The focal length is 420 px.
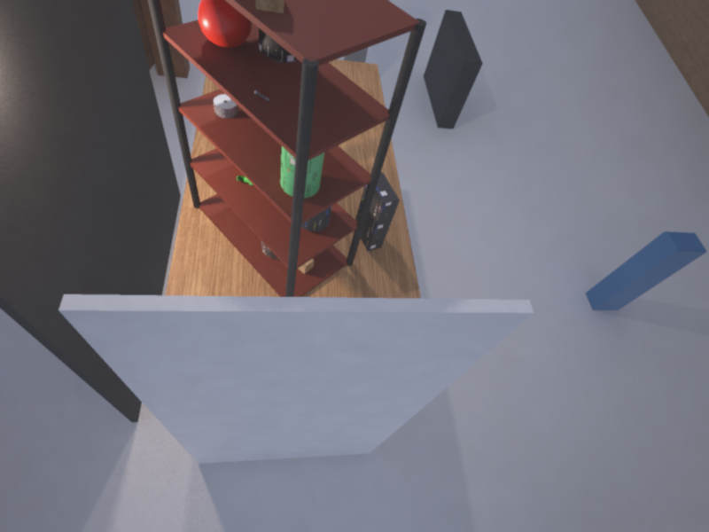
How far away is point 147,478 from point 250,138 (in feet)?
3.845

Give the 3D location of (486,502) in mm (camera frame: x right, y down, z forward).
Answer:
(461, 827, 1468)

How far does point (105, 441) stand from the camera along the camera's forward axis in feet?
4.498

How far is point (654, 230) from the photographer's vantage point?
240.5cm

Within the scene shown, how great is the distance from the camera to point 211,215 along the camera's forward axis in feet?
3.255

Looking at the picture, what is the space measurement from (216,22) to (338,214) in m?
0.400

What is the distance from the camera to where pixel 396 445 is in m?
1.520

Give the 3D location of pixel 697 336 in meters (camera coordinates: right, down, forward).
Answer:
(1.662, 0.342, 2.034)

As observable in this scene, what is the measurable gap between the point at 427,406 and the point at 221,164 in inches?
46.85

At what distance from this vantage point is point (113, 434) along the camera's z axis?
1.386 m

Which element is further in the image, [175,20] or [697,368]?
[175,20]

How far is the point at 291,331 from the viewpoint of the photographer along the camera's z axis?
0.557 m

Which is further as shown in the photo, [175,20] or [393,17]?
[175,20]

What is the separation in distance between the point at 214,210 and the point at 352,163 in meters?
0.406

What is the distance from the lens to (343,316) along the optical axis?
0.533m

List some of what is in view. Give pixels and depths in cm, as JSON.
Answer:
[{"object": "gear", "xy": [225, 106], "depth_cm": 76.4}, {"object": "box", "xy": [378, 214], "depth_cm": 91.2}]

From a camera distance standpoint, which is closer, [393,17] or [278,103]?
[393,17]

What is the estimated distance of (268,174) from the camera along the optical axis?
721 mm
